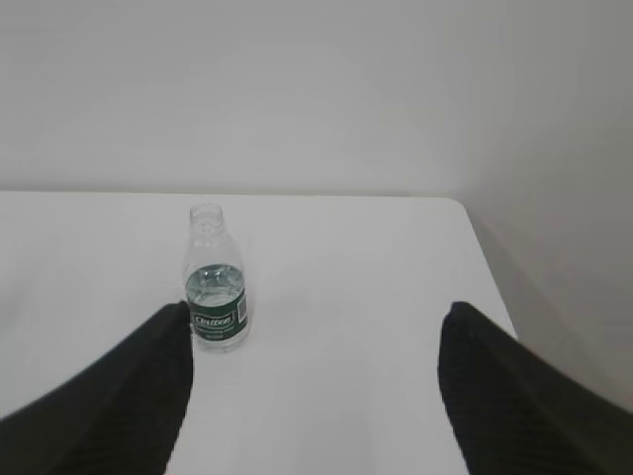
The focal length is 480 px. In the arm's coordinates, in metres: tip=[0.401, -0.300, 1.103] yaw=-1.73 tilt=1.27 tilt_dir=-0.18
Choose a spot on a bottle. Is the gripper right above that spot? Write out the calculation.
Bottle: at (214, 267)
Spot straight below the gripper: below the image
Offset right in the image ≈ -0.076 m
Offset up in the image ≈ 0.233 m
Image right, in the arm's axes = (cos(yaw), sin(yaw)) = (cos(-1.73), sin(-1.73)) = (-0.159, -0.987)
Image up, in the arm's axes = (-sin(yaw), cos(yaw)) = (0.987, -0.159)
Move = offset right · image right + offset up · image up = -0.076 · (-0.159, -0.987) + 0.233 · (0.987, -0.159) = (0.242, 0.038) m
New position = tip + move = (0.401, -0.300) + (0.242, 0.038) = (0.643, -0.262) m
Distance to move = √(0.242² + 0.038²) = 0.245 m
Lined up (within 0.02 m)? 0.245 ≥ 0.02, so no
